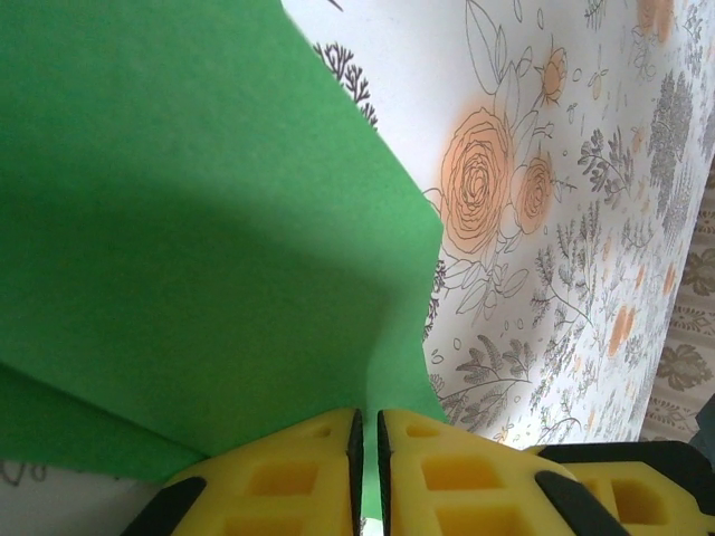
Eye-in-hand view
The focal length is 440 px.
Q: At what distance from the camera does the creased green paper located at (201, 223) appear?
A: 6 cm
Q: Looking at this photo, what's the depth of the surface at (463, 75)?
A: 10 cm
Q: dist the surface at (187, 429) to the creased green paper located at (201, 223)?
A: 3 cm
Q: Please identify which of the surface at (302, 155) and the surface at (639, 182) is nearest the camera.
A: the surface at (302, 155)
